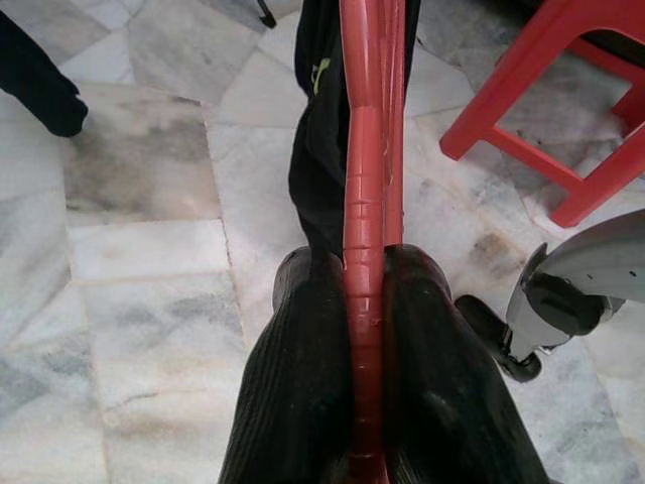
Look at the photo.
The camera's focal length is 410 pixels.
Seen from the camera, the red bar at (364, 303) lies at a depth of 3.0 inches.
The z-distance from the camera to the spot at pixel (367, 92) is 3.8 inches.
The photo places the spot at pixel (186, 135) at a depth of 35.6 inches.
The camera sees the spot at pixel (225, 78) at a depth of 37.6 inches.
The spot at pixel (142, 381) is at a depth of 29.3 inches.
